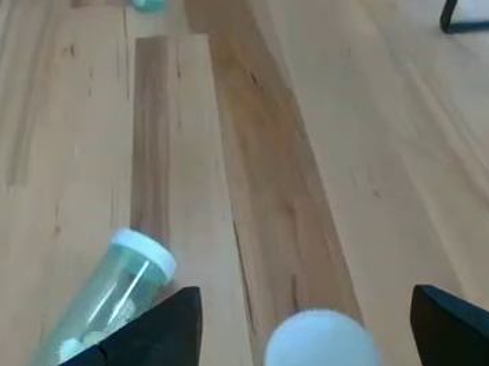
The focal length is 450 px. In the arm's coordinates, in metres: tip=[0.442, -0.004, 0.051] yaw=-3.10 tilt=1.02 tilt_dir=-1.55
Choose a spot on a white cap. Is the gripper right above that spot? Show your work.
White cap: pixel (322, 365)
Going straight down, the gripper lands at: (313, 302)
Offset right in the picture ~ 0.001 m
Offset up in the picture ~ -0.016 m
Picture right, in the arm's axes = (cos(yaw), sin(yaw)) = (cos(-3.10), sin(-3.10)) = (-0.999, -0.042)
Picture up, in the arm's axes = (-sin(yaw), cos(yaw)) = (0.042, -0.999)
Move = offset right * picture right + offset up * picture up = 0.001 * (-0.999, -0.042) + (-0.016) * (0.042, -0.999) = (-0.002, 0.016) m
New position = tip + move = (0.442, -0.004) + (-0.002, 0.016) = (0.440, 0.012) m
Distance to move = sqrt((-0.002)**2 + 0.016**2) = 0.016 m
Lined up (within 0.02 m)? 0.016 < 0.02, so yes
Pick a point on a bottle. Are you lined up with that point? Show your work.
Bottle: pixel (134, 268)
Going straight down, the gripper lands at: (313, 302)
Offset right in the picture ~ -0.058 m
Offset up in the picture ~ 0.033 m
Picture right, in the arm's axes = (cos(yaw), sin(yaw)) = (cos(-3.10), sin(-3.10)) = (-0.999, -0.042)
Picture up, in the arm's axes = (-sin(yaw), cos(yaw)) = (0.042, -0.999)
Move = offset right * picture right + offset up * picture up = -0.058 * (-0.999, -0.042) + 0.033 * (0.042, -0.999) = (0.059, -0.031) m
New position = tip + move = (0.442, -0.004) + (0.059, -0.031) = (0.501, -0.035) m
Distance to move = sqrt(0.059**2 + (-0.031)**2) = 0.067 m
Lined up (within 0.02 m)? 0.067 >= 0.02, so no
